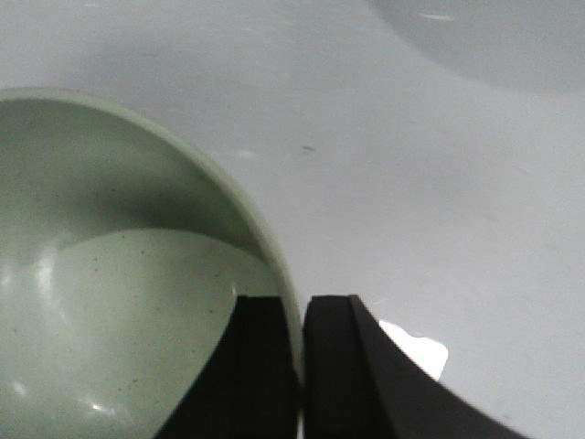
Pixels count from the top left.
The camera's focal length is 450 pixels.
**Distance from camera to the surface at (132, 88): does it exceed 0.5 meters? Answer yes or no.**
No

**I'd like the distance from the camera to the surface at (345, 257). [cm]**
20.3 centimeters

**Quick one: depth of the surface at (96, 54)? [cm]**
21.0 centimeters

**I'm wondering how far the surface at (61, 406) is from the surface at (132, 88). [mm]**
135 millimeters

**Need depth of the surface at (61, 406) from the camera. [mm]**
149 millimeters

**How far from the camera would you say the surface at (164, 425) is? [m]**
0.071 meters

